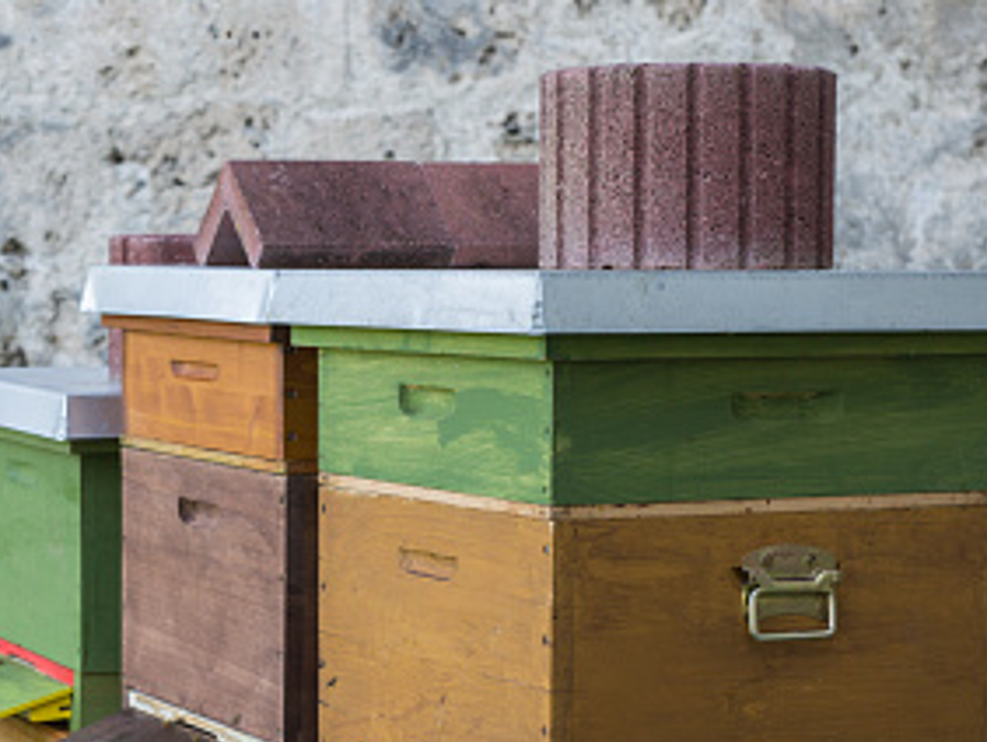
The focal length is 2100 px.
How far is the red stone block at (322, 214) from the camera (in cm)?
262.6
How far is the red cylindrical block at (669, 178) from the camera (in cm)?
223.6
